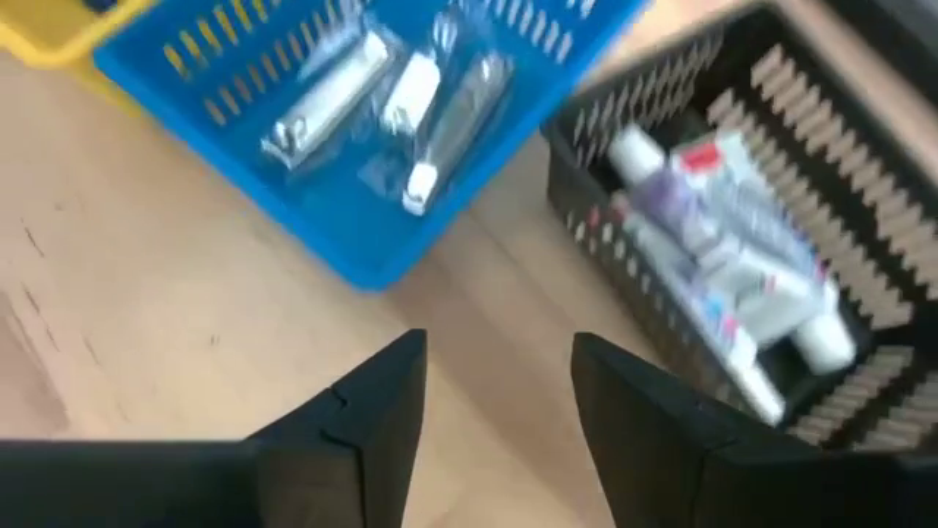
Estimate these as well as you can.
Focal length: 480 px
Input: how far till the fingertips are even with the black bin at (740, 78)
(Unit: m) Just the number.
Output: 0.111
Input: If the gripper moves 0.17 m in the direction it points, is it still short of the small blue bin at (207, 56), or not? Answer yes or no.
Output: no
Input: how much to move the arm left or right and up or down so it lines up with the small blue bin at (207, 56)
(Unit: m)
Output: 0.101 to the left, 0.066 up
Input: Camera view: the black bin at (740, 78) left or right of the gripper?
Output: right
Input: wrist camera: gripper needs up or down to point at the black bin at (740, 78)?
Output: up
